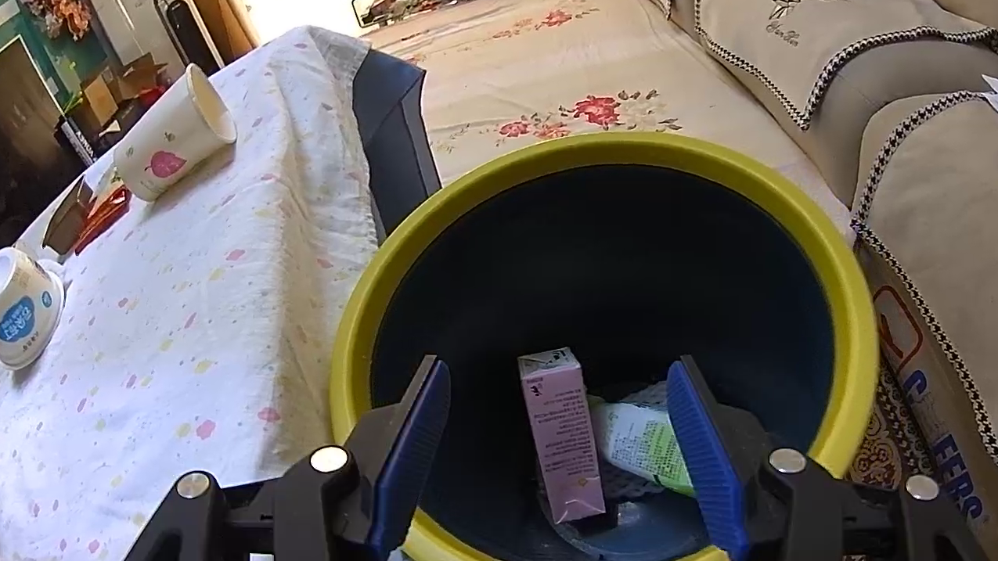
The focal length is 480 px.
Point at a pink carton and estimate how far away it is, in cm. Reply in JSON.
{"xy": [554, 391], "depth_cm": 29.7}
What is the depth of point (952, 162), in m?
0.469
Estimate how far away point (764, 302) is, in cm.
23.4
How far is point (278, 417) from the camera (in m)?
0.141
